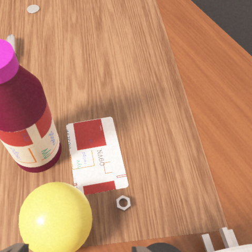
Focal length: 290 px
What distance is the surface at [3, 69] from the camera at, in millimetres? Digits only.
183

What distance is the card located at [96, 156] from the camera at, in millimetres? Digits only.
310

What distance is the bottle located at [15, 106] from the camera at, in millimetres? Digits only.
206

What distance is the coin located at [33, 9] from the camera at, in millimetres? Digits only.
426

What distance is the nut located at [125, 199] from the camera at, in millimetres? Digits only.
284

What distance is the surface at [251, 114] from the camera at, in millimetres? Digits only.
348

